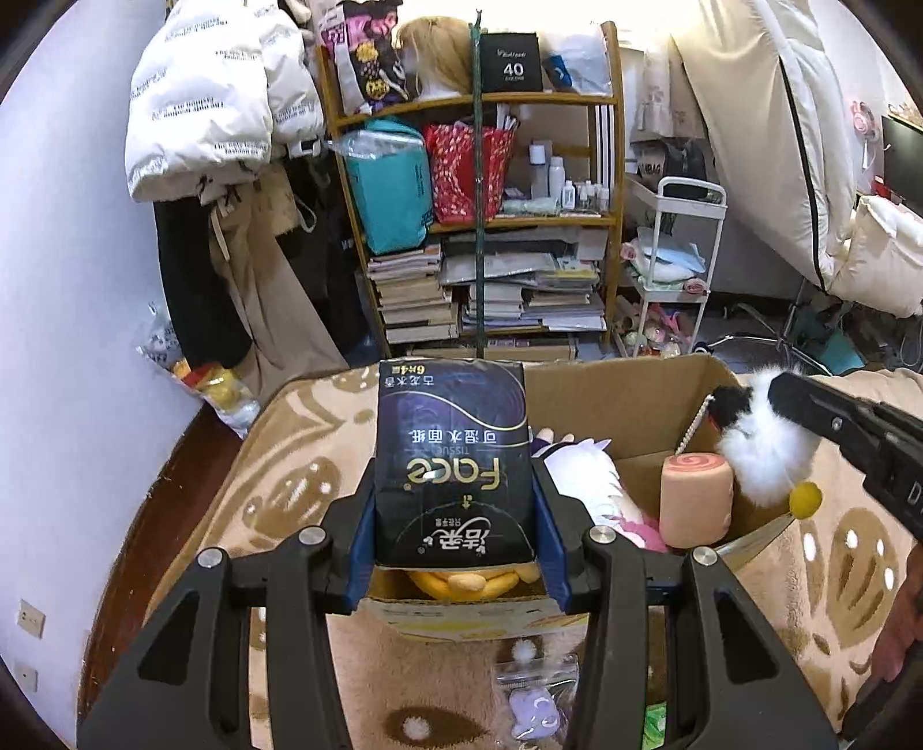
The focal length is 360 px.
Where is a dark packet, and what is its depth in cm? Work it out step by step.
Location: (453, 469)
Edge pixels: (375, 465), (530, 463)
Span in pixels = sqrt((530 - 375)**2 + (465 - 463)**2) = 155 px
Actual span ~ 4.5 cm
Distance = focal length * actual span / span in pixels = 360 * 4.5 / 155 = 10.5 cm
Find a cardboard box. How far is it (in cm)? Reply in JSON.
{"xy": [642, 404], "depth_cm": 24.4}
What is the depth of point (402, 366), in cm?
11.0
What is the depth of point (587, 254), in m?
0.917
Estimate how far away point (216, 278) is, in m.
0.684
